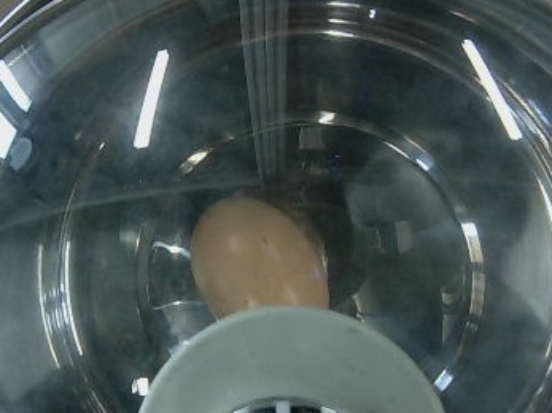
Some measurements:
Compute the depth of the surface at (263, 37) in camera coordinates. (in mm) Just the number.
234
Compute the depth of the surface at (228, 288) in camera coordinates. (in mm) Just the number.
266
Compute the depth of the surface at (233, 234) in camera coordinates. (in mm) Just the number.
271
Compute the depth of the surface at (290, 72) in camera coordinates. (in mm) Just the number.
252
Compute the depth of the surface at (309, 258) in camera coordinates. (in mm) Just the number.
262
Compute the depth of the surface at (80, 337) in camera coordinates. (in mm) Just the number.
274
